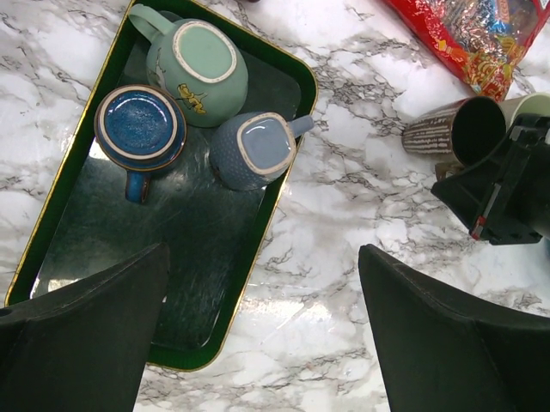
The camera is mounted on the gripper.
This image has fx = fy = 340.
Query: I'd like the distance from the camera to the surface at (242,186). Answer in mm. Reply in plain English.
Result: The depth at the surface at (242,186) is 290 mm.
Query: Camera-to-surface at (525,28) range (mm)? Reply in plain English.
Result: The distance between the lens and the surface at (525,28) is 387 mm.
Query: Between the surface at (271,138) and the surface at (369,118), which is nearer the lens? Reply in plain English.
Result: Of the surface at (369,118) and the surface at (271,138), the shallower in depth is the surface at (271,138).
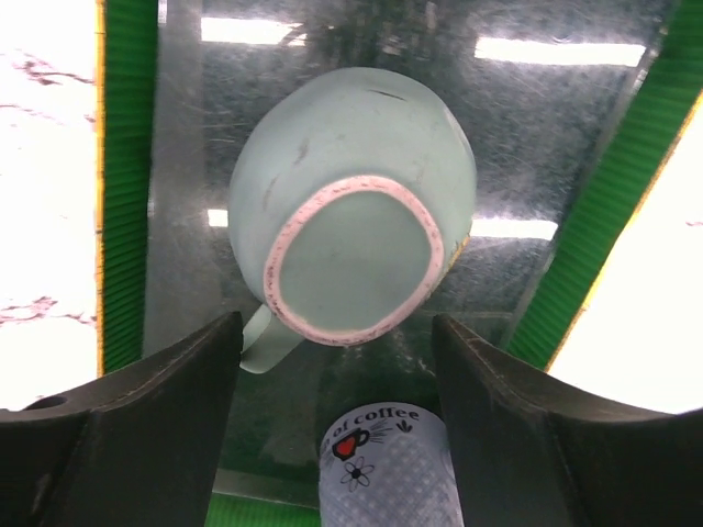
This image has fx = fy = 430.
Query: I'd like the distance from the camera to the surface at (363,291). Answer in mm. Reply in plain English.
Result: The depth at the surface at (363,291) is 110 mm.
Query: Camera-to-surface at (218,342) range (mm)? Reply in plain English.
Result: The distance between the lens and the surface at (218,342) is 121 mm.
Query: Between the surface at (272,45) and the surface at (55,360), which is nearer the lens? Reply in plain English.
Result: Of the surface at (55,360) and the surface at (272,45), the shallower in depth is the surface at (272,45).
